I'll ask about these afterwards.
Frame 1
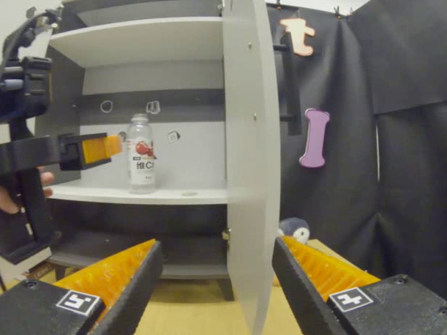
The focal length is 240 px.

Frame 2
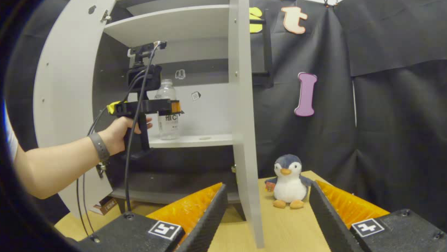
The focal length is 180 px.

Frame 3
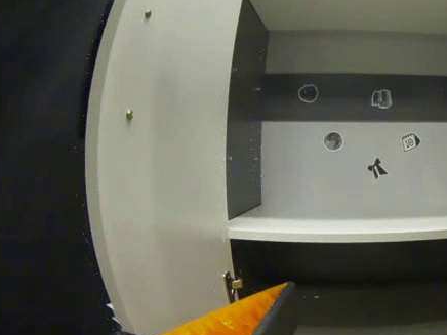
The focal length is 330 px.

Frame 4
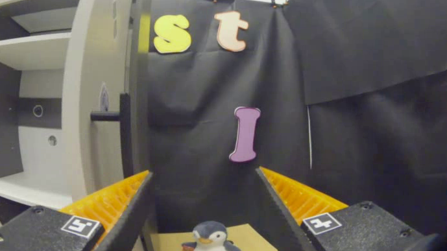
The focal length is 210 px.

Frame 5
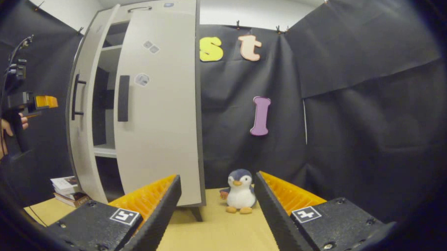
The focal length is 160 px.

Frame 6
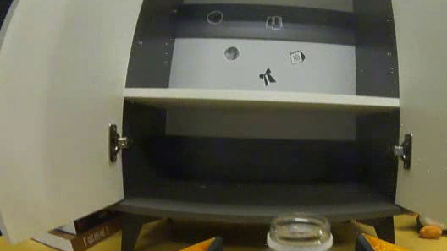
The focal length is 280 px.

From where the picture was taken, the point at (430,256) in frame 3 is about 57 cm away.
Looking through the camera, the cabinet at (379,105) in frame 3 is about 60 cm away.
